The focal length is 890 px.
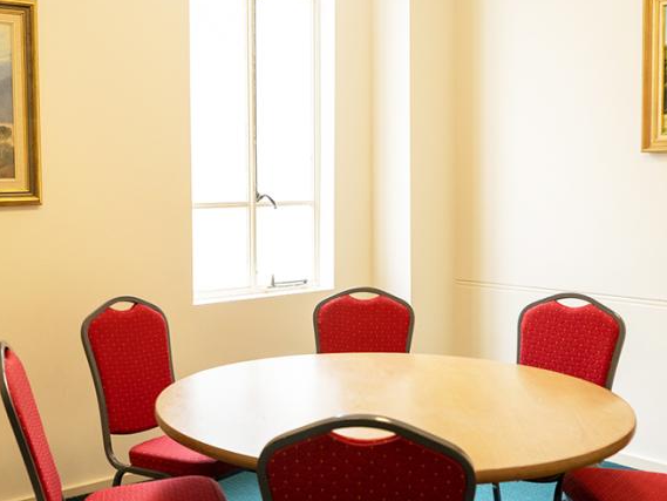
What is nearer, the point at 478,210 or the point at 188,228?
the point at 188,228

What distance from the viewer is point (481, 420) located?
2.57 meters

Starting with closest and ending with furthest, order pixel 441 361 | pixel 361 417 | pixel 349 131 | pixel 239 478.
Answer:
pixel 361 417, pixel 441 361, pixel 239 478, pixel 349 131

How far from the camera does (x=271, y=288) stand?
4884 millimetres

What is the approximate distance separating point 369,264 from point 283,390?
2385 mm

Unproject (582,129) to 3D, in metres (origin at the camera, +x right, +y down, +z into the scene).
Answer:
(1.26, -0.62, 4.71)

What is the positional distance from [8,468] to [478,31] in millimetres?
3402

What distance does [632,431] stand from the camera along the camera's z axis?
257 cm

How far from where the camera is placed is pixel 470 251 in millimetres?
5232

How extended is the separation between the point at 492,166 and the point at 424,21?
89 cm

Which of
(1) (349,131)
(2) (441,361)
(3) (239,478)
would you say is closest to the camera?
(2) (441,361)

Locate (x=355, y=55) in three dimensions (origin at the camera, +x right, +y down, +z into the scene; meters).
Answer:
(0.12, -1.09, 5.08)

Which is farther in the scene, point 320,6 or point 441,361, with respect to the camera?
point 320,6

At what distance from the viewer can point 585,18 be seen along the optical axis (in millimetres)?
4667

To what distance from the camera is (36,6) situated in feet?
12.3

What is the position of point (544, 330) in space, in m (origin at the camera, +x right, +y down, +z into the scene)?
(0.85, 0.32, 3.68)

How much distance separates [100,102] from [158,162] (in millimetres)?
399

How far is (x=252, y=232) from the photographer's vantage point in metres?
4.78

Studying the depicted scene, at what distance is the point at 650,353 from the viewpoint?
4.48m

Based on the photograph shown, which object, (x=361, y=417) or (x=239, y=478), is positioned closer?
(x=361, y=417)

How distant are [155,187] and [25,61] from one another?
82cm

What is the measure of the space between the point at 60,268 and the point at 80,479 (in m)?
0.98

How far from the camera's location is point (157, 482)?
9.32ft
